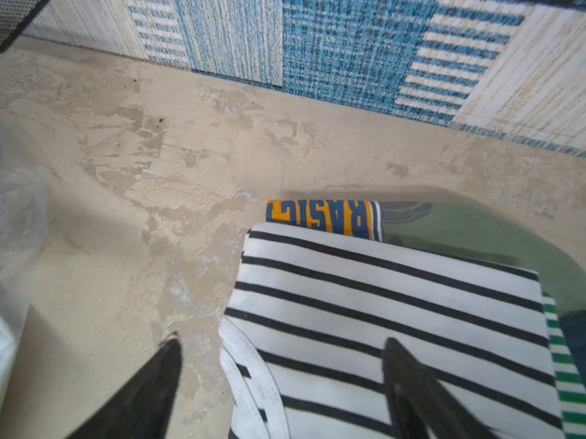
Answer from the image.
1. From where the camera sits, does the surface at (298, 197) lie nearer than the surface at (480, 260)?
no
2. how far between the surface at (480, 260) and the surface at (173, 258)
24.8 cm
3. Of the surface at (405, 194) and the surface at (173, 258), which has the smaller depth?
the surface at (173, 258)
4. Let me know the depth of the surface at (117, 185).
25.2 cm
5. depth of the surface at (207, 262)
22.4 cm
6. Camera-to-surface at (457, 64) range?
25.2 cm
